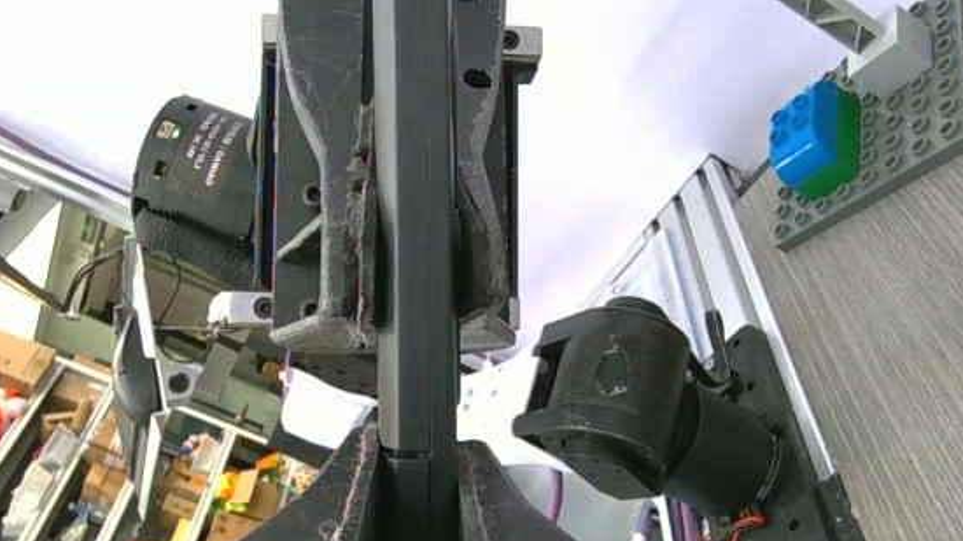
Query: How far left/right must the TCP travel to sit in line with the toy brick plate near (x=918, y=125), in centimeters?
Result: right by 26.7 centimeters
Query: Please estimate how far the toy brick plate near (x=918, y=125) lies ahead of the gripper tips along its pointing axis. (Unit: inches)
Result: 11.1 inches
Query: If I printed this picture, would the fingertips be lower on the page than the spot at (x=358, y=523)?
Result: no
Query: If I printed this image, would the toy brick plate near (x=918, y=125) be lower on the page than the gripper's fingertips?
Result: no
